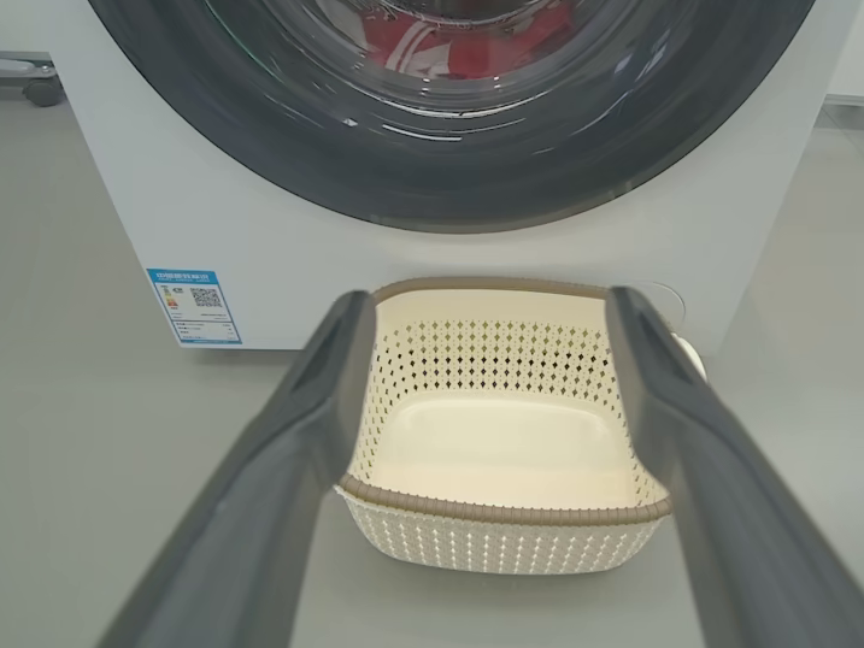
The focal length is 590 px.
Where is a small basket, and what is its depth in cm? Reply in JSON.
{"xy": [498, 483], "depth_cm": 48.9}
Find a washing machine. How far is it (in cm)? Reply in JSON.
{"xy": [445, 11], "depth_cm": 42.7}
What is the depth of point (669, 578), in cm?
43.9
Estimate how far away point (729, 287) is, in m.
0.514
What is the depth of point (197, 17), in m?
0.350
